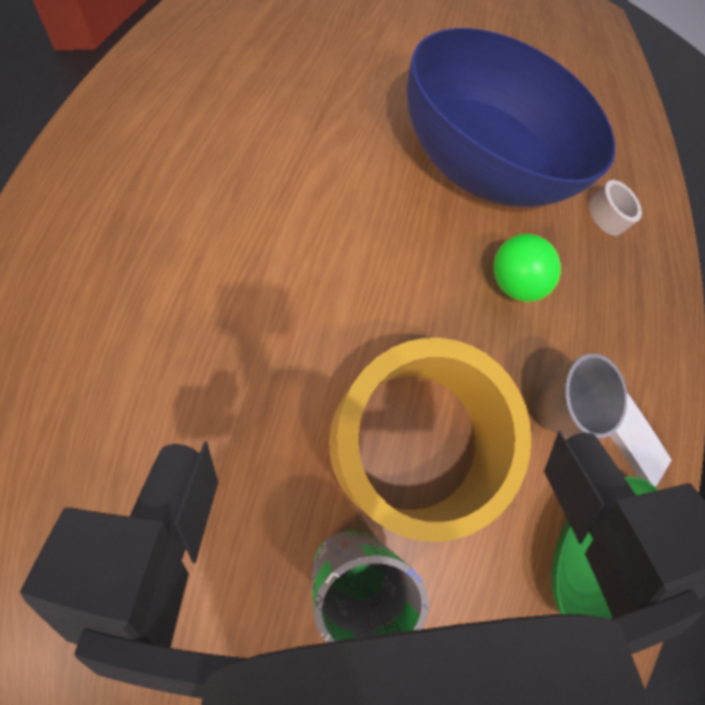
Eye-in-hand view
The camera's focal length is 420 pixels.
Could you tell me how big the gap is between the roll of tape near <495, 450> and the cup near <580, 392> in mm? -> 27mm.
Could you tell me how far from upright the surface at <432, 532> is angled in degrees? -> 90°.
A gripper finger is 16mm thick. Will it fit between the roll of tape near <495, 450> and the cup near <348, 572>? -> No.
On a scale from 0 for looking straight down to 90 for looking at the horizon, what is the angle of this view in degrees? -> 16°.
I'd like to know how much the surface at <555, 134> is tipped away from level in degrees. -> 60°.
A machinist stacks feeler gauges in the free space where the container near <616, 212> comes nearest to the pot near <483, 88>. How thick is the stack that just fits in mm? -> 24mm.
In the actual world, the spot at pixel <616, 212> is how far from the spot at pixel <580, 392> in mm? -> 149mm.
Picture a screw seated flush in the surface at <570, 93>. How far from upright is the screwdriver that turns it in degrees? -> 84°.
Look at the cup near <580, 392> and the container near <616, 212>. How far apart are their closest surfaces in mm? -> 138mm.
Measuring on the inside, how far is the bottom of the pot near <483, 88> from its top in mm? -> 62mm.
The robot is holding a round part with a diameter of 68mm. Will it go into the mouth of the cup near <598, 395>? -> No.
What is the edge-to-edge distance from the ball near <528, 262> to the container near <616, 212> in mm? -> 91mm.
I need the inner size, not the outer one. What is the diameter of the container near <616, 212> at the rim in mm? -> 31mm.
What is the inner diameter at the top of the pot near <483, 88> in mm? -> 153mm.
